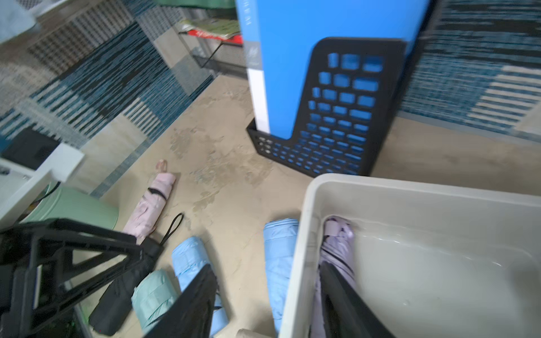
(1) Which of point (416, 269) and point (468, 178) is the camera farther from?
Solution: Point (468, 178).
(2) Which of point (340, 193) and point (110, 110) is the camera farther from?
Solution: Point (110, 110).
(3) Which of point (307, 108) and point (246, 46) is the camera farther from?
Solution: Point (246, 46).
